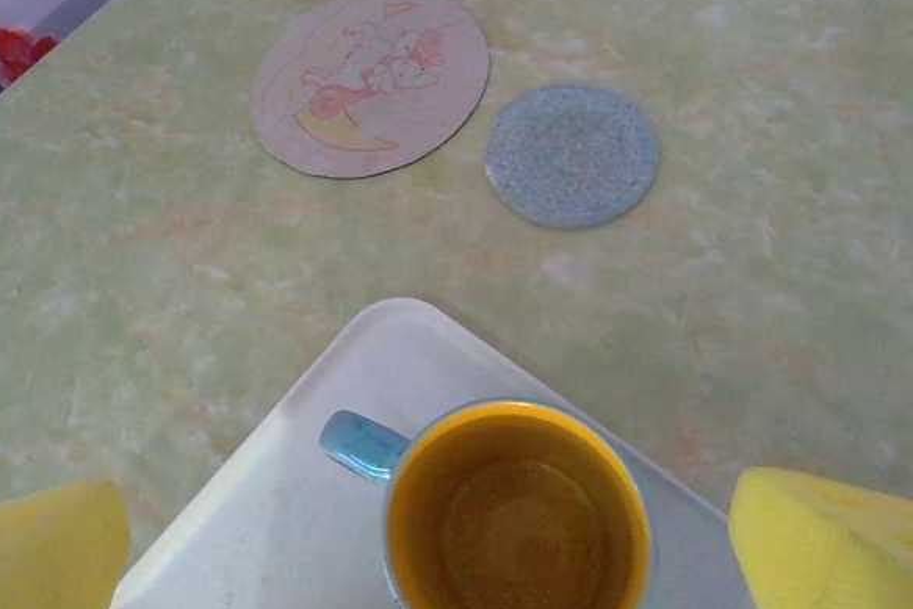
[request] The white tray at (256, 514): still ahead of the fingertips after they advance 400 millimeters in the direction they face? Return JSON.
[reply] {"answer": false}
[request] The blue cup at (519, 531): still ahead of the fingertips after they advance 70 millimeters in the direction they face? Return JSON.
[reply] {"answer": true}
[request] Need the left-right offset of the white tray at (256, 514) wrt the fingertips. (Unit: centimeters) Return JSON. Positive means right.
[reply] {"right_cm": -8.6}
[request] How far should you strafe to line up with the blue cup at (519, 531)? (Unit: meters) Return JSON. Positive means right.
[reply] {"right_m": 0.047}
